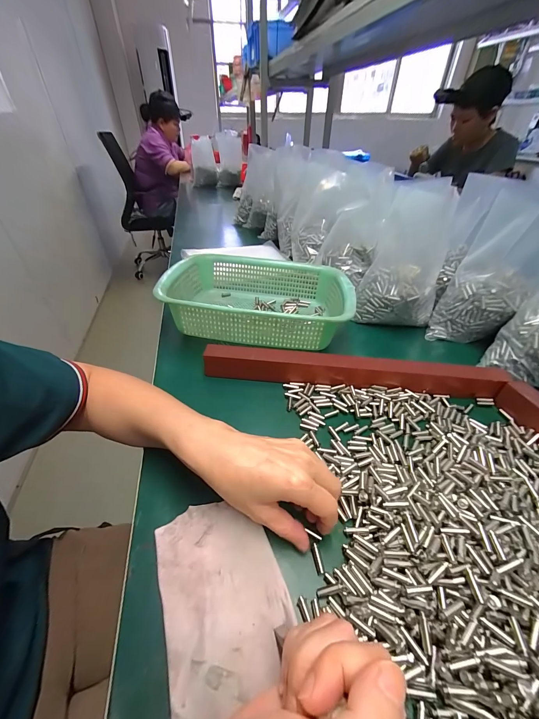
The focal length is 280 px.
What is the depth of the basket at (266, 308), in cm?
49.6
